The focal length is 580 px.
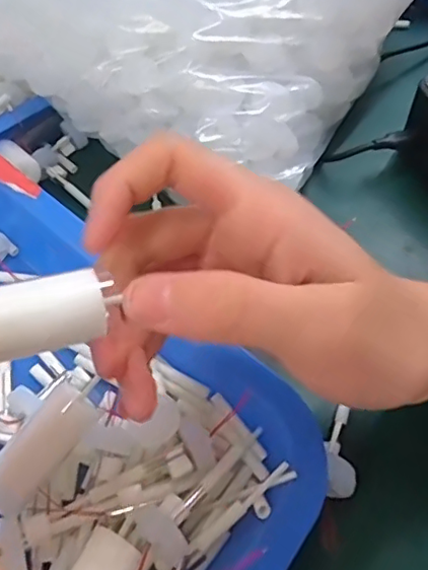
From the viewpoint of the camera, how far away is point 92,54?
0.294m

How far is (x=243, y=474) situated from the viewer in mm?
242

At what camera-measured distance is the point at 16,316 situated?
149 mm

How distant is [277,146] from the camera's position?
300mm

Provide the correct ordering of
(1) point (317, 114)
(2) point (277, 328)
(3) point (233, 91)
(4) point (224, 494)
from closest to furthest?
(2) point (277, 328) < (4) point (224, 494) < (3) point (233, 91) < (1) point (317, 114)

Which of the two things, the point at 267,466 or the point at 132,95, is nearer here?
the point at 267,466

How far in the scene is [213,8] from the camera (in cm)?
28.7

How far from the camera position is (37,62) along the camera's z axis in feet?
1.014

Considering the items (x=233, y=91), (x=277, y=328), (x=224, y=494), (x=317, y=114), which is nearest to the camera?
(x=277, y=328)

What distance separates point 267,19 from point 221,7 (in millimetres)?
26

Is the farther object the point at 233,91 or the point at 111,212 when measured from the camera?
the point at 233,91

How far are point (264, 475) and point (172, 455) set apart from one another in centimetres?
3.7

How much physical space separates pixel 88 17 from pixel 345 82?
0.149 m

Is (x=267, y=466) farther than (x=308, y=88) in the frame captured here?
No

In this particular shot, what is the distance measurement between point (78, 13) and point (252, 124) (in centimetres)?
11.3

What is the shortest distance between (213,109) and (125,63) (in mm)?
54

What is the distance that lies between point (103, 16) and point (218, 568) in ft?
0.844

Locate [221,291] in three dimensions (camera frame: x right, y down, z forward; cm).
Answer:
(0.2, 0.1, 15.5)

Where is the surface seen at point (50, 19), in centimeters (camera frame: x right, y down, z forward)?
(-9.2, -14.9, 30.1)

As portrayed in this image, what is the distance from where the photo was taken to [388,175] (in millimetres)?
339

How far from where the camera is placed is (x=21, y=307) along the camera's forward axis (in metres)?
0.151

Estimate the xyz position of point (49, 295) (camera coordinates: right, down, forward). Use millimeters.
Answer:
(-45, 2, 155)

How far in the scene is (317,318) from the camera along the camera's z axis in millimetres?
156
